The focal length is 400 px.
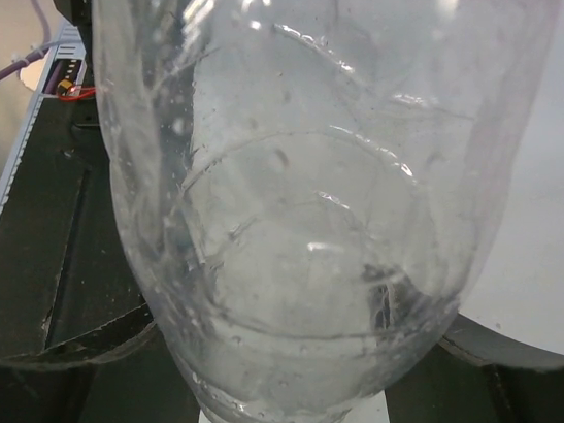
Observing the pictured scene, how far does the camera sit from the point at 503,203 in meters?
0.39

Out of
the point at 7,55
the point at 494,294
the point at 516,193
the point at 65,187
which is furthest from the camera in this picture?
the point at 7,55

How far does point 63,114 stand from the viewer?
41.2 cm

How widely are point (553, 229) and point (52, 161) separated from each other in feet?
1.57

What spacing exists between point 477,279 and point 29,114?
17.87 inches

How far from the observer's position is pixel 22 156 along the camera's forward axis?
377mm

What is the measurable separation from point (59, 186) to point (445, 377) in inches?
14.58

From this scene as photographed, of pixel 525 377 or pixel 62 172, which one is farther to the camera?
pixel 62 172

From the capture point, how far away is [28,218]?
33.8 cm

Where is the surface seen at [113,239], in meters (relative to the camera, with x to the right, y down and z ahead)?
(-0.138, 0.024, 0.335)

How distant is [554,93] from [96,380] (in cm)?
62.2

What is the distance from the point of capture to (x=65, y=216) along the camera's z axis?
1.122 feet

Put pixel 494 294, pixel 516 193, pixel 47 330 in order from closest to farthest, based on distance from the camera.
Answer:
pixel 47 330, pixel 494 294, pixel 516 193

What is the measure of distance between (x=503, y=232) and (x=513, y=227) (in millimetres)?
15

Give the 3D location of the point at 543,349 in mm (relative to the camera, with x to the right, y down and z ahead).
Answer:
(207, 109, 304)

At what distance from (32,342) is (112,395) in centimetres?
26.8

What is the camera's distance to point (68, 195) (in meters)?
0.35

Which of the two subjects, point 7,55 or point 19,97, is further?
point 7,55

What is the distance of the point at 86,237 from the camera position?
1.092ft

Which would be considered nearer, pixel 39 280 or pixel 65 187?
pixel 39 280

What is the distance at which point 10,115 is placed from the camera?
410 mm

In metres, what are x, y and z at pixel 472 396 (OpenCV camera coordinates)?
(0.029, 0.028, 0.059)

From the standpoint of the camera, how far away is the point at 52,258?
1.043 ft
